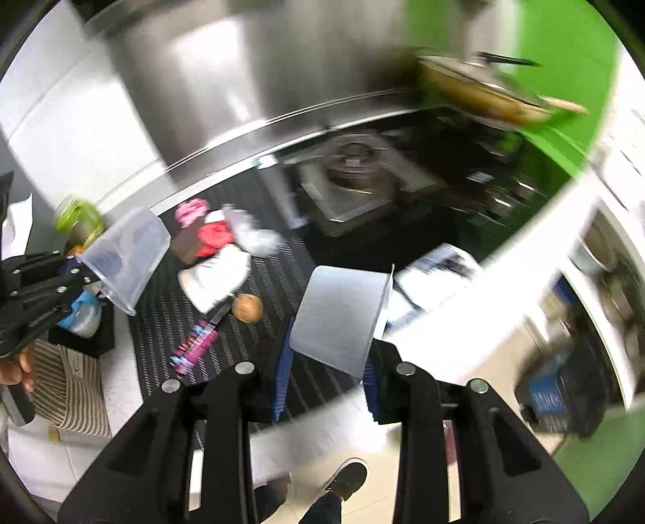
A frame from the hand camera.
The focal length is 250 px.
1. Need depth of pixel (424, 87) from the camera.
I'd say 52.2 cm.
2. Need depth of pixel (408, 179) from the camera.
I'd say 38.6 cm.
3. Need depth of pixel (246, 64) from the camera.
I'd say 33.8 cm.
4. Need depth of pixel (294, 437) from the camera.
I'd say 21.4 cm.
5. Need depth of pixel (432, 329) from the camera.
I'd say 26.3 cm.
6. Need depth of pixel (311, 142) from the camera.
I'd say 47.7 cm.
